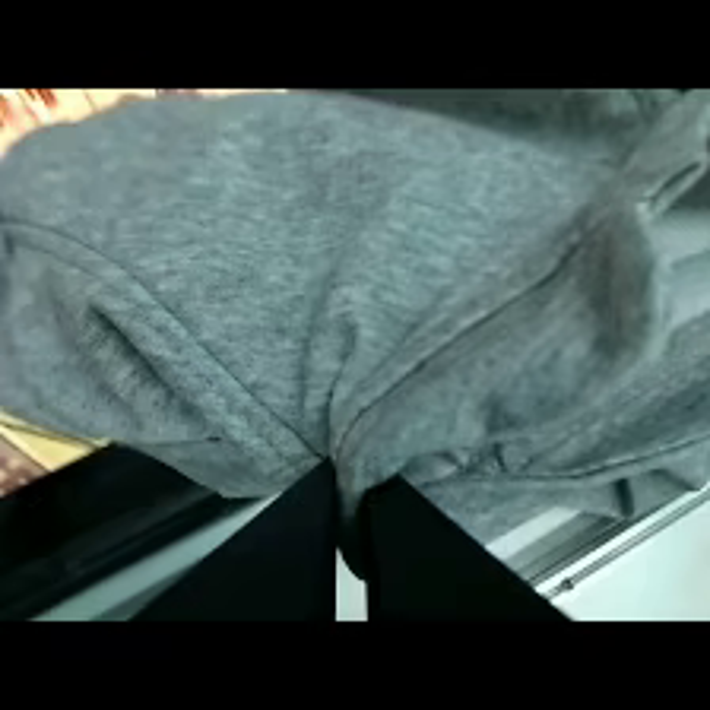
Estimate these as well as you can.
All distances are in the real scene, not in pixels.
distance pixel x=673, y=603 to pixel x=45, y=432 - 38 cm
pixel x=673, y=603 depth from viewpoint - 47 cm
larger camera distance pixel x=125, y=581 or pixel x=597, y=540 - pixel x=597, y=540
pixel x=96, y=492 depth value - 36 cm
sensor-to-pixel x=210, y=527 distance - 37 cm
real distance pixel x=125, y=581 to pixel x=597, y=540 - 26 cm
